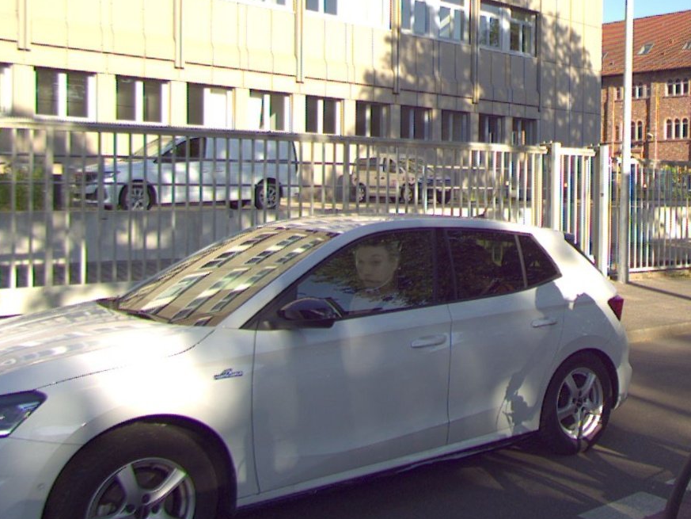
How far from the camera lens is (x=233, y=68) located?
28.9 metres

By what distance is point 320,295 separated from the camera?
5165mm

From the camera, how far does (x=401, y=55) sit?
33284 mm

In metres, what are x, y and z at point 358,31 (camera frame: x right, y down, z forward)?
(0.56, -8.92, 31.90)

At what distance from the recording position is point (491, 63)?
119 ft

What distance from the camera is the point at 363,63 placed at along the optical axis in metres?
32.1

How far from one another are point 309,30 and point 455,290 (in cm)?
2714

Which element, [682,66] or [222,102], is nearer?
[222,102]

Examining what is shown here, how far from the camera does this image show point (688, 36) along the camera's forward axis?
62615 millimetres

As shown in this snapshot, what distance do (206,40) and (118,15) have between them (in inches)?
117

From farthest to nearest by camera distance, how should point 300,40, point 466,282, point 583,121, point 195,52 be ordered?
point 583,121 → point 300,40 → point 195,52 → point 466,282

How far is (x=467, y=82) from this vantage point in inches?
1389

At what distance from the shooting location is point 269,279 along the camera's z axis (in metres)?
3.95

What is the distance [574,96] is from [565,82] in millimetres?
1035

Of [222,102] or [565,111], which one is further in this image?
[565,111]

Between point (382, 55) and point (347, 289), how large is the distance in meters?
29.0

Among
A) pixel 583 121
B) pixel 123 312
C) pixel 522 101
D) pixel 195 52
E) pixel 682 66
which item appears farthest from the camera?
pixel 682 66

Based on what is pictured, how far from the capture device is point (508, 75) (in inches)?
1462

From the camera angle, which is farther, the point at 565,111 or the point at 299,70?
the point at 565,111

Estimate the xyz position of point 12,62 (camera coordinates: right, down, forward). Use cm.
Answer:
(-964, -566, 2503)

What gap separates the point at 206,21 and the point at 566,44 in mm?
19706

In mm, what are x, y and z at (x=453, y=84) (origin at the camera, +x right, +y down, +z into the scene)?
(4833, -7575, 34878)

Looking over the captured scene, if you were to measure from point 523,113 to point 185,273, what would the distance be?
35.0 meters
